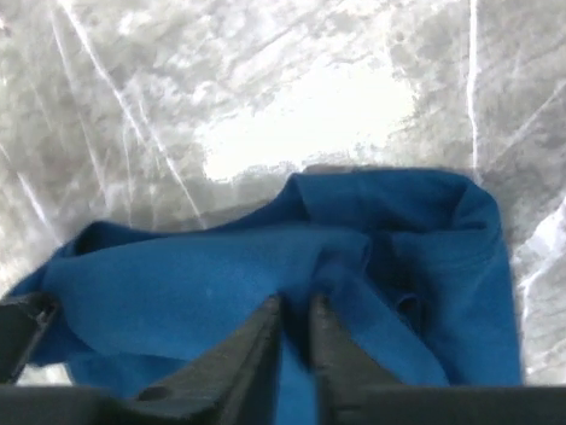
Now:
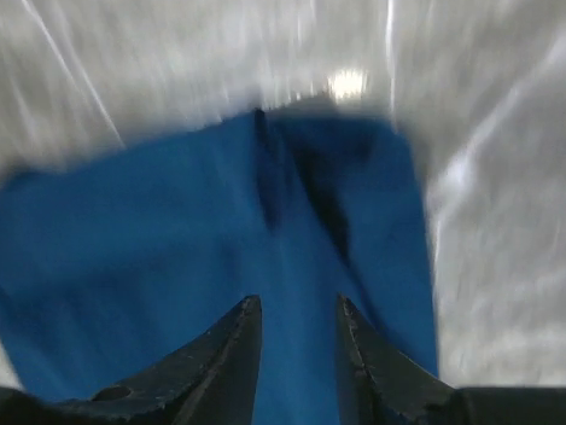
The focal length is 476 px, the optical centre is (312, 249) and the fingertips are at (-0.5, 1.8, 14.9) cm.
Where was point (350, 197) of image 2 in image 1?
[430, 251]
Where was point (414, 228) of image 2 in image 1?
[499, 286]
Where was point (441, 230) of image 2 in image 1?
[529, 295]
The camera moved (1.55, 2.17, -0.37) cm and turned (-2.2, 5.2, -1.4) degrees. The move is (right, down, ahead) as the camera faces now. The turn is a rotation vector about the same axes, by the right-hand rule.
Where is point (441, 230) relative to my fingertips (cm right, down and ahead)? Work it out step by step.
Match in image 1: (529, 295)
Lens distortion: small
Without the rotation = (529, 295) rotated by (2.2, -5.2, 1.4) degrees = (477, 280)
Disparity in y = 280 - 230 = 50 px
Pixels from centre = 280 - 249 = 31 px
Depth = (focal length * move down - pixels from centre * move ahead) / disparity = (476 * 2.17 - 31 * (-0.37)) / 50 = (1032.92 - (-11.47)) / 50 = 1044.39 / 50 = 20.9 cm
Right of the camera = (x - centre x) * depth / focal length = (441 - 312) * 20.9 / 476 = 5.7 cm
Down from the camera = (y - centre y) * depth / focal length = (230 - 249) * 20.9 / 476 = -0.8 cm
Offset = (right, down, depth) - fingertips = (5.7, -0.8, 20.9) - (-0.5, 1.8, 14.9) = (6.2, -2.6, 6.0) cm
Between the fingers? no
